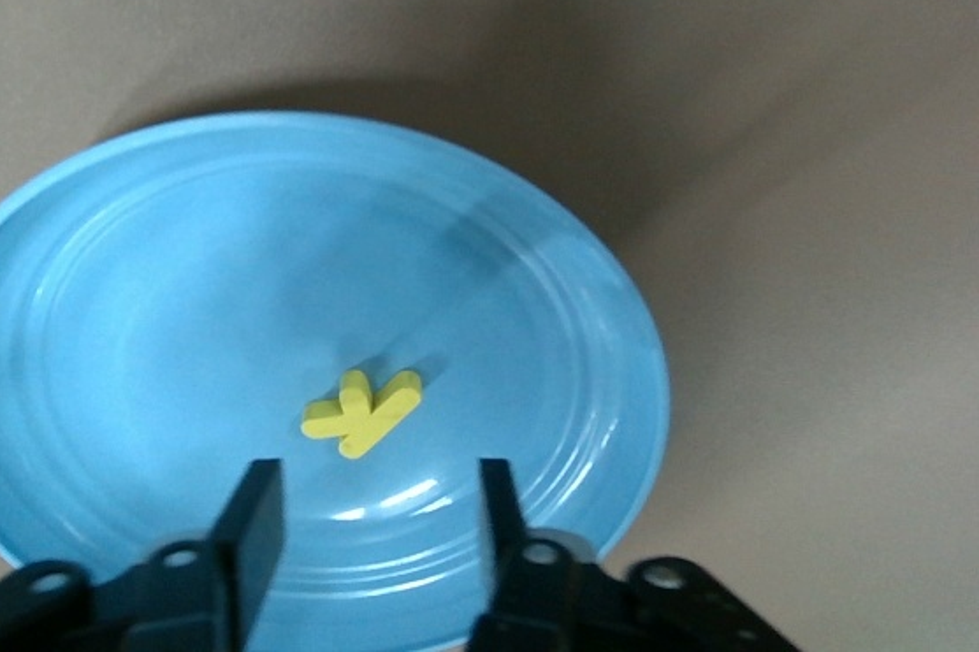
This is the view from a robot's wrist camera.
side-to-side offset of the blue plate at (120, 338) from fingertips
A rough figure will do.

Roughly 3in to the left for the blue plate at (120, 338).

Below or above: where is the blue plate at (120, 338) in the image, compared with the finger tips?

The blue plate at (120, 338) appears above the finger tips in the image.

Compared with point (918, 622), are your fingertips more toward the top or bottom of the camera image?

The fingertips are closer to the top edge than point (918, 622).

